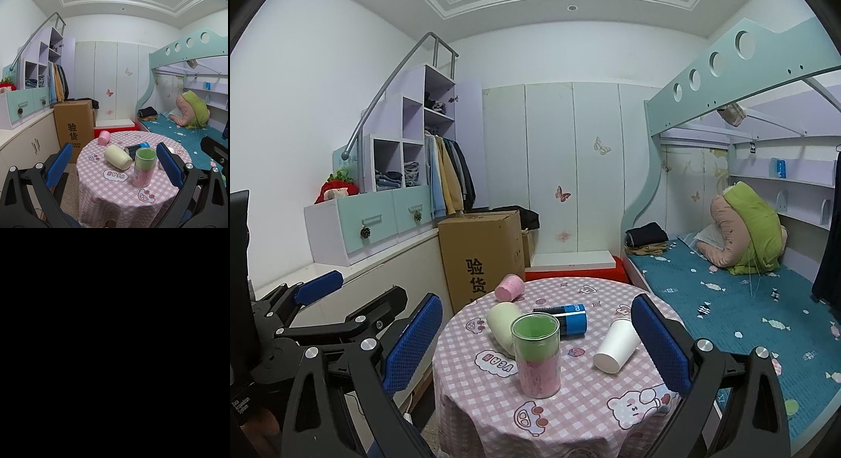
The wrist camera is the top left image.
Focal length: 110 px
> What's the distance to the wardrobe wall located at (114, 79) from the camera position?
181.9 cm.
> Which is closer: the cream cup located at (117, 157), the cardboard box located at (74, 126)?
The cream cup.
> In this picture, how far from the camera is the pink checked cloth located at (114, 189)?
29.7 cm.
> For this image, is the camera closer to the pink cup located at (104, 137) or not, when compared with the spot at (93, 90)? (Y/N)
Y.
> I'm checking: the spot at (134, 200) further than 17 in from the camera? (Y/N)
N.
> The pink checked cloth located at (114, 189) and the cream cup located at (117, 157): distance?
13.0 cm.
